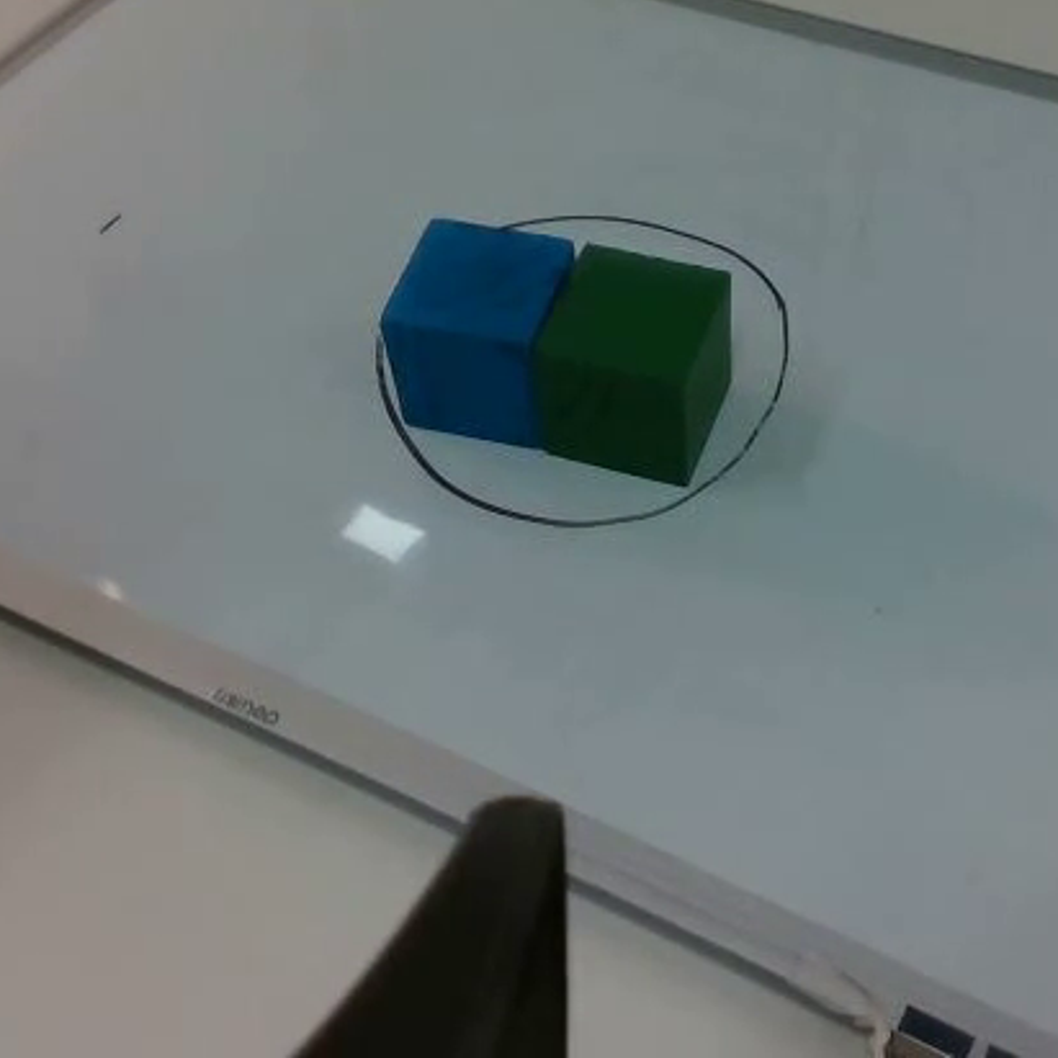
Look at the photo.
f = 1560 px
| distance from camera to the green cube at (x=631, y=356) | 18 in |
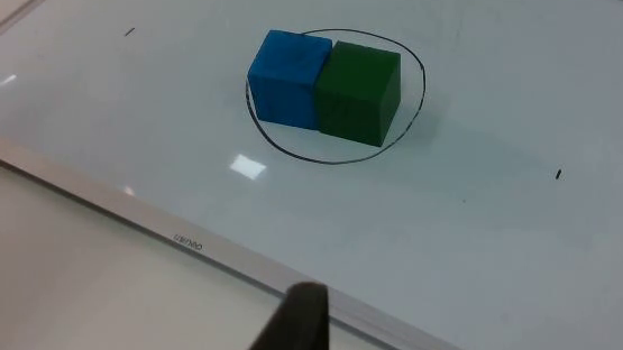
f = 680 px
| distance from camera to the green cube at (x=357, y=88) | 18 in |
